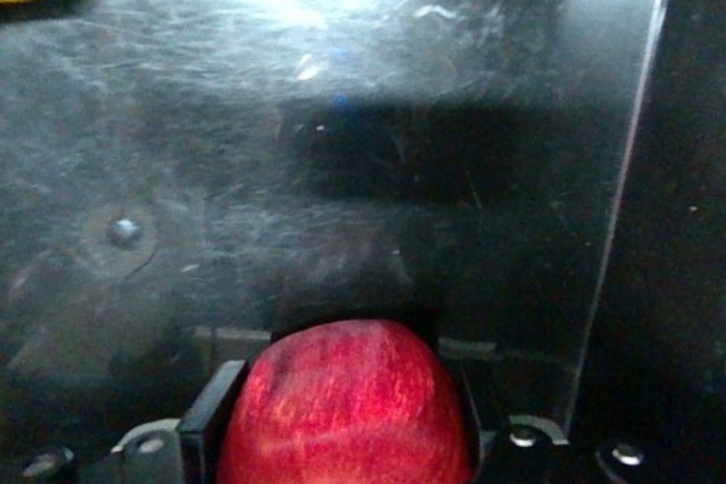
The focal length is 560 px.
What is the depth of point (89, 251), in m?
0.169
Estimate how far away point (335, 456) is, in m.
0.104
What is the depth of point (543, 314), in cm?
18.3
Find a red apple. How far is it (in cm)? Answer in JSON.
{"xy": [348, 424], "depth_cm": 10.9}
